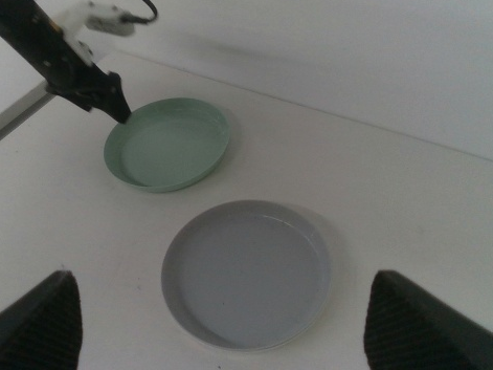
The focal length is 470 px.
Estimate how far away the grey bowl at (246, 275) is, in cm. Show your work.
True size ≈ 18.2 cm
Edge pixels: (161, 275), (330, 275)
Size in the image = 330 - 161 = 169 px
Distance from the camera = focal length · true size / size in the image = 470 · 18.2 / 169 = 50.6 cm
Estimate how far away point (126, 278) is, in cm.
54.9
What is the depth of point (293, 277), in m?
0.510
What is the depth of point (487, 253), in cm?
49.8
